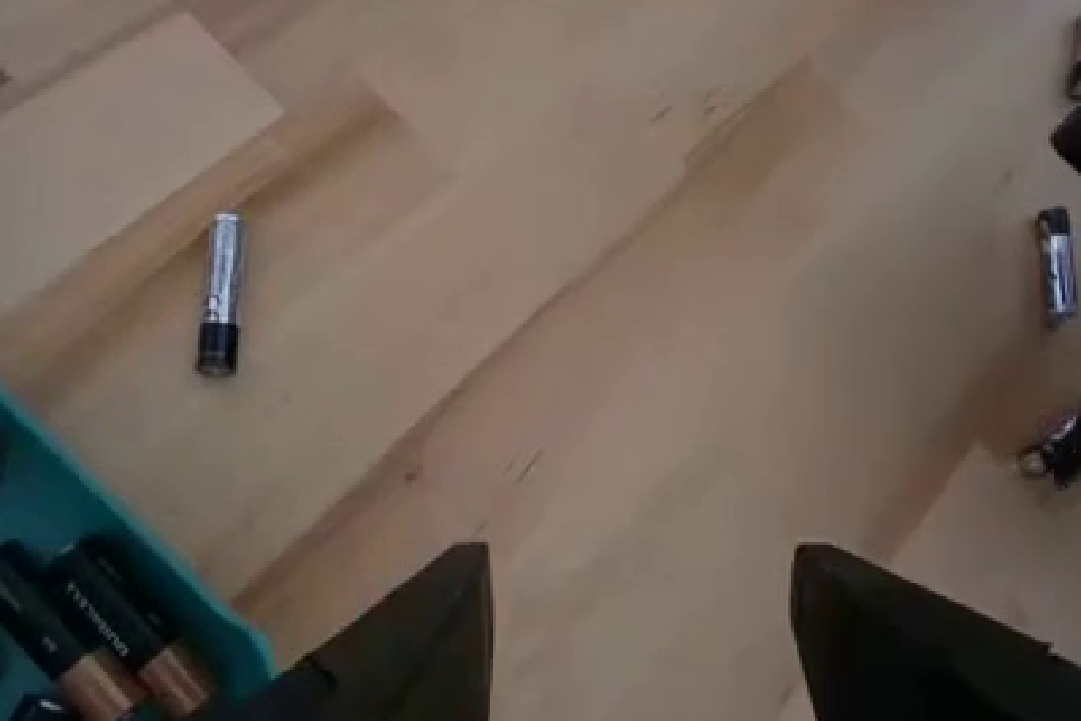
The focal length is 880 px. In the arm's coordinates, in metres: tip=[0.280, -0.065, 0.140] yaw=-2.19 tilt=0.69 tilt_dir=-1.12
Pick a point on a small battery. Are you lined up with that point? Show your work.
Small battery: at (220, 326)
Where the gripper would land, going straight down: (406, 618)
Offset right in the picture ≈ -0.054 m
Offset up in the picture ≈ 0.073 m
Picture right, in the arm's axes = (cos(yaw), sin(yaw)) = (cos(-2.19), sin(-2.19)) = (-0.580, -0.814)
Picture up, in the arm's axes = (-sin(yaw), cos(yaw)) = (0.814, -0.580)
Move = offset right * picture right + offset up * picture up = -0.054 * (-0.580, -0.814) + 0.073 * (0.814, -0.580) = (0.091, 0.002) m
New position = tip + move = (0.280, -0.065) + (0.091, 0.002) = (0.371, -0.063) m
Distance to move = sqrt(0.091^2 + 0.002^2) = 0.091 m
Lined up (within 0.02 m)? 0.091 >= 0.02, so no
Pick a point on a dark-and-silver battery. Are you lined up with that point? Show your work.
Dark-and-silver battery: at (1052, 220)
Where the gripper would land, going straight down: (406, 618)
Offset right in the picture ≈ 0.236 m
Offset up in the picture ≈ 0.150 m
Picture right, in the arm's axes = (cos(yaw), sin(yaw)) = (cos(-2.19), sin(-2.19)) = (-0.580, -0.814)
Picture up, in the arm's axes = (-sin(yaw), cos(yaw)) = (0.814, -0.580)
Move = offset right * picture right + offset up * picture up = 0.236 * (-0.580, -0.814) + 0.150 * (0.814, -0.580) = (-0.015, -0.279) m
New position = tip + move = (0.280, -0.065) + (-0.015, -0.279) = (0.265, -0.344) m
Distance to move = sqrt((-0.015)^2 + (-0.279)^2) = 0.279 m
Lined up (within 0.02 m)? 0.279 >= 0.02, so no
